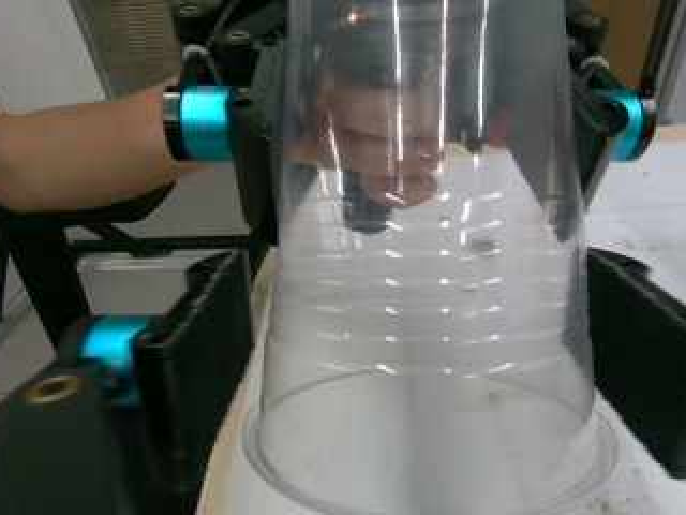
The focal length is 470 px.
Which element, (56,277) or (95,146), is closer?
(95,146)

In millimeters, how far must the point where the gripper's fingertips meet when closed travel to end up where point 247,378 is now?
199

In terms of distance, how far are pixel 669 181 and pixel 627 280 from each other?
1.428 ft

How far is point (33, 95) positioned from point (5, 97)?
0.342 ft

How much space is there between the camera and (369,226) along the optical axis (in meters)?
0.078

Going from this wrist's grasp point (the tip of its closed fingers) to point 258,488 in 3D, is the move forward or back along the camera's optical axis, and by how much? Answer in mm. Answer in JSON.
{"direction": "forward", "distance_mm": 116}

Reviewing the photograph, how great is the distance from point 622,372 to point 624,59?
2.100 metres

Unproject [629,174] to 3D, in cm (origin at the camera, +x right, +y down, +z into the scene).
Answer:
(27.9, -8.1, 44.2)

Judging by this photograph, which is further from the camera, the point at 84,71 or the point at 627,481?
the point at 84,71

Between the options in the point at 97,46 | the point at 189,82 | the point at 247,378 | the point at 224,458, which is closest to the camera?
the point at 189,82

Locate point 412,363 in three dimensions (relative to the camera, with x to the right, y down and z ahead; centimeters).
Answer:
(1.2, 1.8, 8.0)

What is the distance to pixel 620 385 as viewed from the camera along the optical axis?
8.3 cm

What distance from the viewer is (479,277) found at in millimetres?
77

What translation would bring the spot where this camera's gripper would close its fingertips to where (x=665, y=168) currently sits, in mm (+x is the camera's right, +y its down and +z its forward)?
(306, -94, 333)

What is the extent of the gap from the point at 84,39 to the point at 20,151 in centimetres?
201.3

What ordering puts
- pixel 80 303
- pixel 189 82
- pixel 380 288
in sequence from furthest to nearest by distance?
pixel 80 303, pixel 189 82, pixel 380 288

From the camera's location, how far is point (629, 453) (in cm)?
21.9

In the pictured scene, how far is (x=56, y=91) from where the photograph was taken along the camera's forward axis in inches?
81.30

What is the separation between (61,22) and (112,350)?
238.9 centimetres

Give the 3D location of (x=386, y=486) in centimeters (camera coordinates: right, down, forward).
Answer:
(0.8, 4.0, 8.2)

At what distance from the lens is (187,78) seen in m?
0.107

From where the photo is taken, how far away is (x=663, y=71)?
5.687 feet

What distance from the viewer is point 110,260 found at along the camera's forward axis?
167.6 centimetres

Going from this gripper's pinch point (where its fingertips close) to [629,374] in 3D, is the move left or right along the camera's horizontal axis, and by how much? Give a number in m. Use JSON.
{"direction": "right", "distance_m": 0.038}

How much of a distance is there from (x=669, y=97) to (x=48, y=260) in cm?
210.9

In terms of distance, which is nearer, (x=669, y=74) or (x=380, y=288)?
(x=380, y=288)

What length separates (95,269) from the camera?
1644mm
